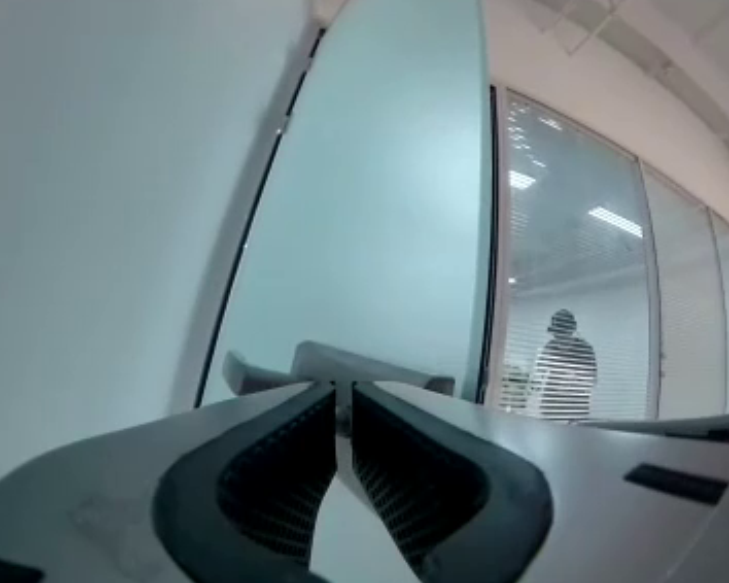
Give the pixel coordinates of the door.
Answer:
[392, 198]

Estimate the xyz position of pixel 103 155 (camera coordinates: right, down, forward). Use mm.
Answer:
(-329, -158, 291)

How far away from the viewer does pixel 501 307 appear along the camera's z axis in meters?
1.09

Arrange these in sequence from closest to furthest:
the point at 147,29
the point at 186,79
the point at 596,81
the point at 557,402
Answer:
the point at 147,29 < the point at 186,79 < the point at 557,402 < the point at 596,81

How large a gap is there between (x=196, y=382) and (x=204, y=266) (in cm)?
33.8

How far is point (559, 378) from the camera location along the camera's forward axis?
1.13 metres

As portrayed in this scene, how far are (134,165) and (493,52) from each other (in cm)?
174.8

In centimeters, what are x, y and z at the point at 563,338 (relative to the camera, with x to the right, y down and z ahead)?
(78.7, 21.1, 115.7)

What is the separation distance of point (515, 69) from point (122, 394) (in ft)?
6.71

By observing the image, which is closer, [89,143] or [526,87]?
[89,143]

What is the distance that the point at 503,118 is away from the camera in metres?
1.23

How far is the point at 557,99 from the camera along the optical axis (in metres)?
1.35

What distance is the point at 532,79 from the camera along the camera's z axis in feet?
4.35

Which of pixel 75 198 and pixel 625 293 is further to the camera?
pixel 625 293

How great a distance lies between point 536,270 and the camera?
1.16 m

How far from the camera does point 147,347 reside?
0.59m

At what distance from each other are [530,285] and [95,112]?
132.2cm

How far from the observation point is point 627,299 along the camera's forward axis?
128.0cm
